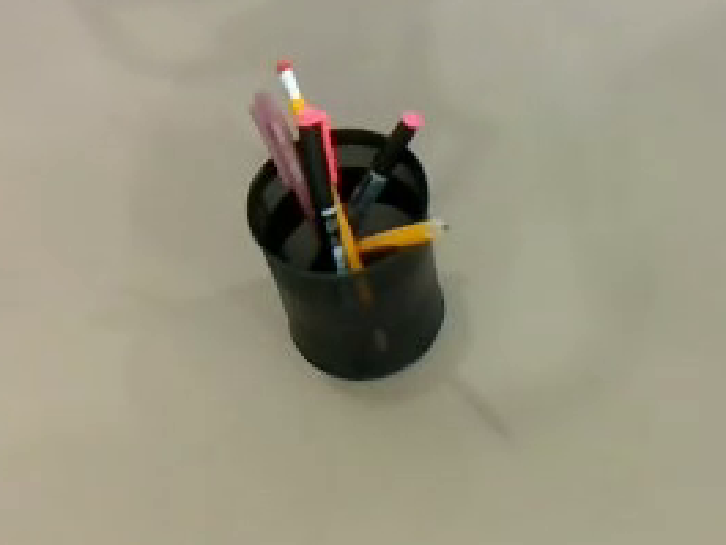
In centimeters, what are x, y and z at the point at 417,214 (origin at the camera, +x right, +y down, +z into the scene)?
(2.5, -2.6, 45.1)

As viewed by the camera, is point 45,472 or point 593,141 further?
point 593,141

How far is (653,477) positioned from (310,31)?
1.210 feet

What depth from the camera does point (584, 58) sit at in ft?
1.997

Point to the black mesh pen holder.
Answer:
[346, 299]

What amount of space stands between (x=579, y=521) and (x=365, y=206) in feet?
0.583

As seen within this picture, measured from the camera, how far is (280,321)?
1.743 feet

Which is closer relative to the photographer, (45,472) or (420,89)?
(45,472)

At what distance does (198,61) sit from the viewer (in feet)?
2.131

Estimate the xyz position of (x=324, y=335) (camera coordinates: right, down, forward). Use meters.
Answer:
(-0.019, 0.030, 0.476)

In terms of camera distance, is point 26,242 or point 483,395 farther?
point 26,242

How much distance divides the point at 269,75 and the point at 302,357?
20.9 centimetres

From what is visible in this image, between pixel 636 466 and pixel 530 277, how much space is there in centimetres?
12.0

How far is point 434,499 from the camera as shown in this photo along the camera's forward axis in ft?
1.523

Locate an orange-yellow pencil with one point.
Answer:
(393, 242)

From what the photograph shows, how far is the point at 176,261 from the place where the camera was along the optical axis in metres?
0.562

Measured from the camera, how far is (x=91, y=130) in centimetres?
62.9

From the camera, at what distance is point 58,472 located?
1.635ft

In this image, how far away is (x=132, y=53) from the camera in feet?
2.176
